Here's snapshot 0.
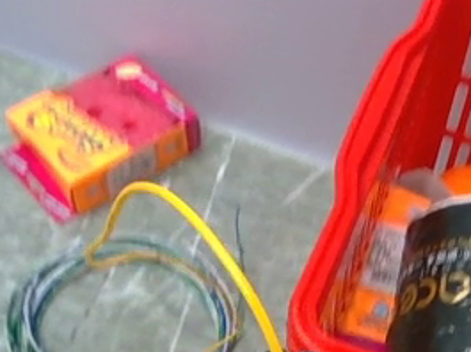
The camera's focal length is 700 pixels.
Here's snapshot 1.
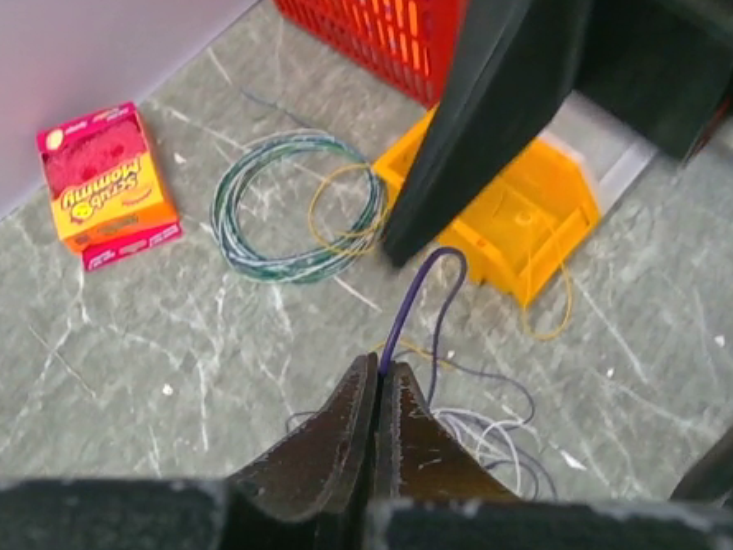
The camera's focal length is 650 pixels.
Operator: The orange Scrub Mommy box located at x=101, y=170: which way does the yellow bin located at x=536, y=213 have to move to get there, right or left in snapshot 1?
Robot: left
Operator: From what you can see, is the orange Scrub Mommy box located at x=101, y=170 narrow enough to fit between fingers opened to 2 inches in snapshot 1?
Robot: No.
